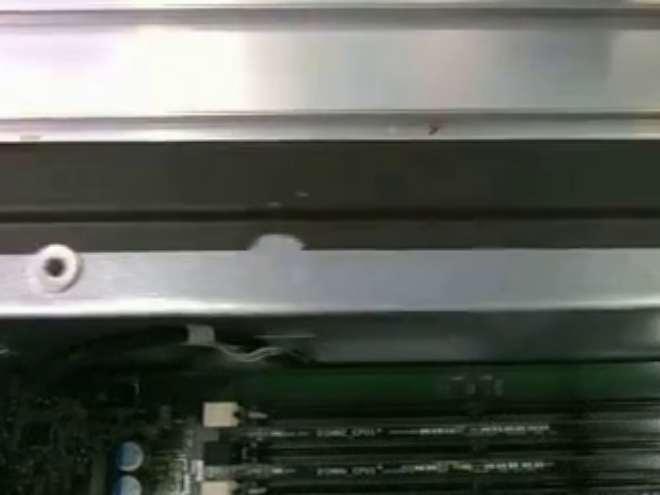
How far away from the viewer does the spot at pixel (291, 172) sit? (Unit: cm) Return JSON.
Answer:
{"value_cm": 8.7}
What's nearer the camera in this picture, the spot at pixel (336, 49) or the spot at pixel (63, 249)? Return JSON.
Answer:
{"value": "spot at pixel (63, 249)"}
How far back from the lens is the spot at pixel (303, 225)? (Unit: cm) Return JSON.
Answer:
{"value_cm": 8.6}
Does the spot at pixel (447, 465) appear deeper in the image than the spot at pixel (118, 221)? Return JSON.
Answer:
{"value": true}
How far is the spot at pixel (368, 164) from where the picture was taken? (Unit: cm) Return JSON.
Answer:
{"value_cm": 8.6}
